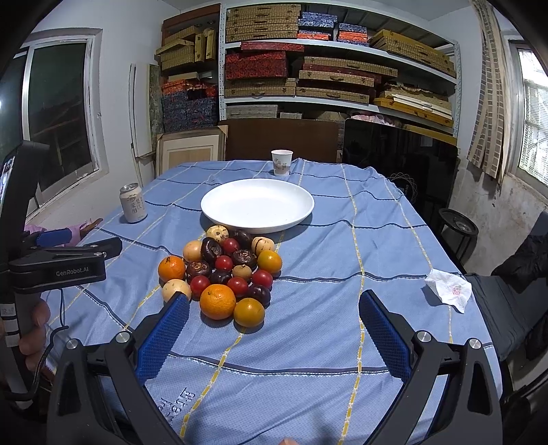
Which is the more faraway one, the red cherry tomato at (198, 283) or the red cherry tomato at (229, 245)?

red cherry tomato at (229, 245)

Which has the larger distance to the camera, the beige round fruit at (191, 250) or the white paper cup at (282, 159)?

white paper cup

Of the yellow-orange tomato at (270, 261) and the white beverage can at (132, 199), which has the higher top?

white beverage can

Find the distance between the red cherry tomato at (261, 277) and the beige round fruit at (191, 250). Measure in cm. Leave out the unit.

13

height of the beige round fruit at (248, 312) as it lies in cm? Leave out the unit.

3

